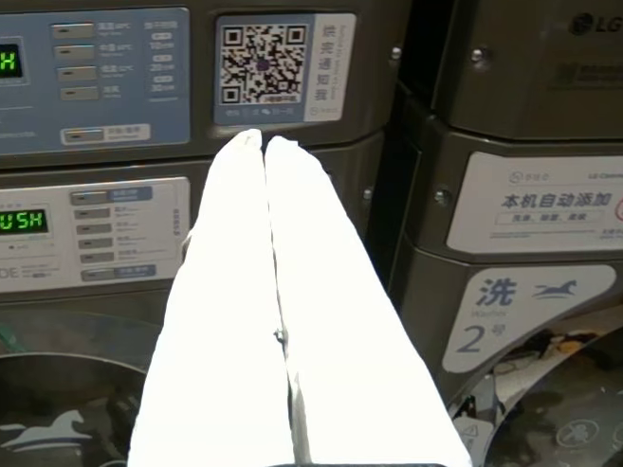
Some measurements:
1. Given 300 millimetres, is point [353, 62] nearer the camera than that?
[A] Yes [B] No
[B]
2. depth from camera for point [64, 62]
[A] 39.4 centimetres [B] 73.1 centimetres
[A]
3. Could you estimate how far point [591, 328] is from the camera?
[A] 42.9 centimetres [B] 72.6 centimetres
[B]
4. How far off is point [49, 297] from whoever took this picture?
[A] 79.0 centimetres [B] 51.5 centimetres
[B]
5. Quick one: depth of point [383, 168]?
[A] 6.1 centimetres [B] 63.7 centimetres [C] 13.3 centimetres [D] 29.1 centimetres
[B]
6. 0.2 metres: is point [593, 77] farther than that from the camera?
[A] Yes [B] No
[A]
